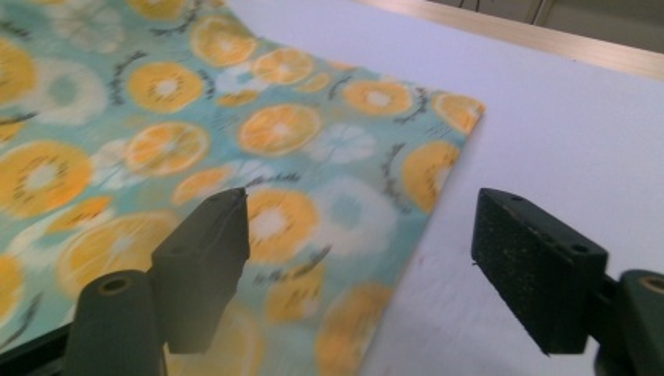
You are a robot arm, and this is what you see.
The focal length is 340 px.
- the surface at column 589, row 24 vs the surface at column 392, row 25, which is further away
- The surface at column 589, row 24.
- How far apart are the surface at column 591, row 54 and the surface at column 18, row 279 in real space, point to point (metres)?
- 0.436 metres.
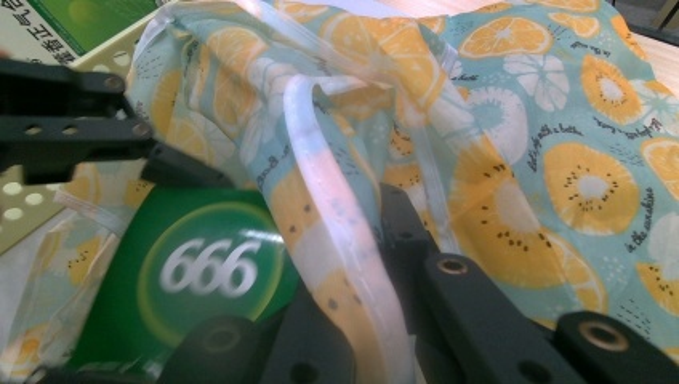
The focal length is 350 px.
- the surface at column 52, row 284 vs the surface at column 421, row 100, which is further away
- The surface at column 52, row 284.
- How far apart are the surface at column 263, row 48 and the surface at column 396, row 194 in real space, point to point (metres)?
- 0.073 metres.
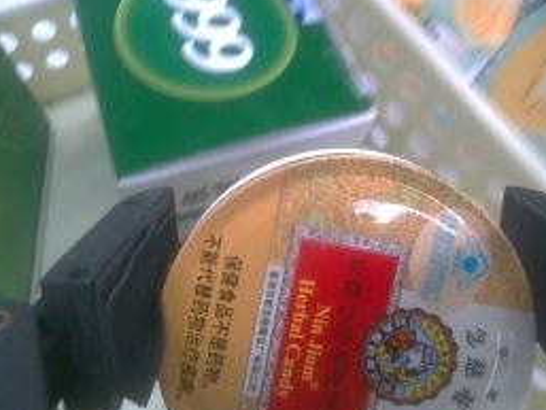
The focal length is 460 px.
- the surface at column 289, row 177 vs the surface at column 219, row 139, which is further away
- The surface at column 219, row 139.
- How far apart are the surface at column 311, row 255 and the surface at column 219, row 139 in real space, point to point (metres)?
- 0.059 metres.
